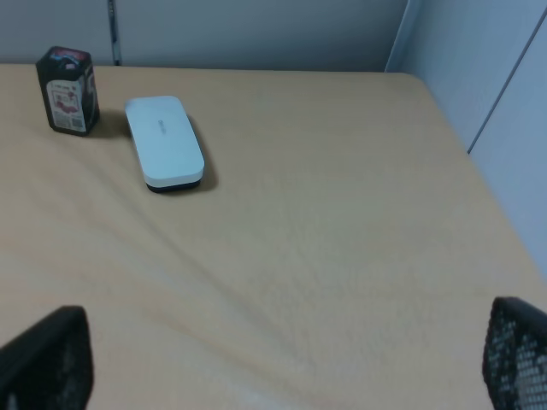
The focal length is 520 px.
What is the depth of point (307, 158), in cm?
58.1
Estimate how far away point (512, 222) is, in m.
0.553
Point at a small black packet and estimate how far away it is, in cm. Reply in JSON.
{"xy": [69, 90], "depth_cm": 51.9}
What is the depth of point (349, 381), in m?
0.409
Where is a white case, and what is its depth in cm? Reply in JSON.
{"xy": [164, 141], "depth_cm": 52.9}
